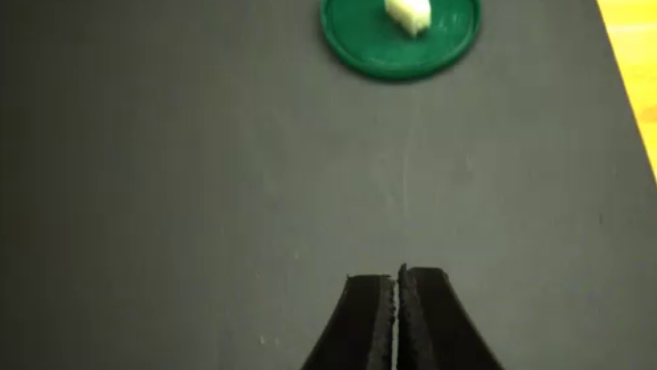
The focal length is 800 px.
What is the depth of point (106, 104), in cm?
39.6
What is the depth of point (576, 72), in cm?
39.1
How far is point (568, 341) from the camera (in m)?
0.324
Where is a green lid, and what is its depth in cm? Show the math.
Location: (366, 37)
Endpoints: (321, 15), (480, 15)
Span in the image = 480 − 321 = 159 px
Physical span ≈ 8.1 cm
Distance from the camera = focal length × physical span ÷ span in the image = 800 × 8.1 ÷ 159 = 40.8 cm
